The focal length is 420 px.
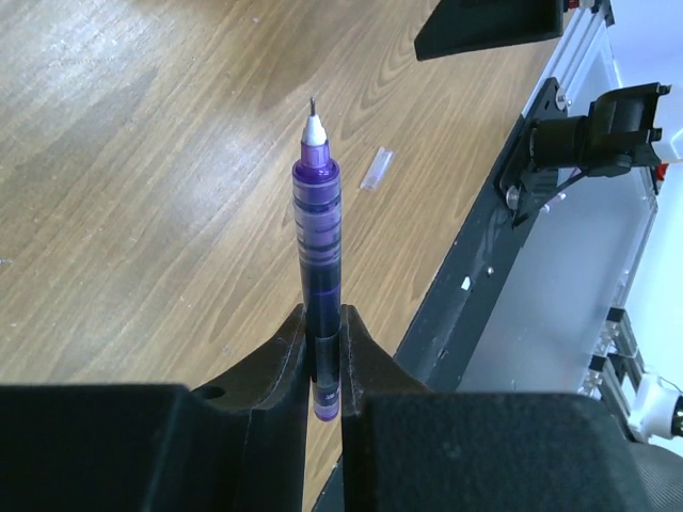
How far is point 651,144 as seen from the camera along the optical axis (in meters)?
0.421

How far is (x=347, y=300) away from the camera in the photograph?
1.216 ft

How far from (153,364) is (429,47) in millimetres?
259

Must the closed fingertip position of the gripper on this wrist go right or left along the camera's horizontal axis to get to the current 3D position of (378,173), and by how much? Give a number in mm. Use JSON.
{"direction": "right", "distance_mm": 37}

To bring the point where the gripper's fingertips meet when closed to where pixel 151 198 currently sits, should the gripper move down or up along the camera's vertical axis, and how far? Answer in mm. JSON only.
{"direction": "up", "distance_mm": 57}

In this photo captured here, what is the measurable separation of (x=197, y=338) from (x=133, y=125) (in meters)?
0.141

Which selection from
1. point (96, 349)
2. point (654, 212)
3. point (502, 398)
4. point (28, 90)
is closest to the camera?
point (502, 398)

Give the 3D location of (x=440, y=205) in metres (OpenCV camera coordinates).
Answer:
(0.101, -0.059, 0.442)

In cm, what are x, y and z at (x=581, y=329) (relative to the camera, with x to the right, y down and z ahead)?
(42.5, 12.2, 74.5)

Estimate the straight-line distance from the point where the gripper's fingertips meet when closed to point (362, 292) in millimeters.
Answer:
234

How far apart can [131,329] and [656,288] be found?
91.37 inches

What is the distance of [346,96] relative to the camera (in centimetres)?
34.4

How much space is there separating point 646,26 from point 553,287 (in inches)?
17.15

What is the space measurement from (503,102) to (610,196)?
16.07 inches

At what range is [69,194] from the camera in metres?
0.228

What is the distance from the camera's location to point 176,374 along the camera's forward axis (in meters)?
0.278

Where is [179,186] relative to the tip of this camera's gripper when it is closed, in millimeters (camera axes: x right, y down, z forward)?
(-99, -67, 117)

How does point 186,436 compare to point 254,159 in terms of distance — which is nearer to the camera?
point 186,436

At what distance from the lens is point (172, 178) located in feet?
0.859

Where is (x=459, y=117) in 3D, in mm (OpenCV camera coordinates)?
(123, -153, 445)

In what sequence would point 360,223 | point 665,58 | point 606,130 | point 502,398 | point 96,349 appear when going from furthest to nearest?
point 665,58, point 606,130, point 360,223, point 96,349, point 502,398

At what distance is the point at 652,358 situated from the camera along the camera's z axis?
182.0cm

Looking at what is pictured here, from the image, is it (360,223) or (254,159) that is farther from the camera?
(360,223)

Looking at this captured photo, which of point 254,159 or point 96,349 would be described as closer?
point 96,349

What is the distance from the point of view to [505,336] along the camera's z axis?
0.564 meters

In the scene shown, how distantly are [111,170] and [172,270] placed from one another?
7.0cm

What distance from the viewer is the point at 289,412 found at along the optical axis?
0.085m
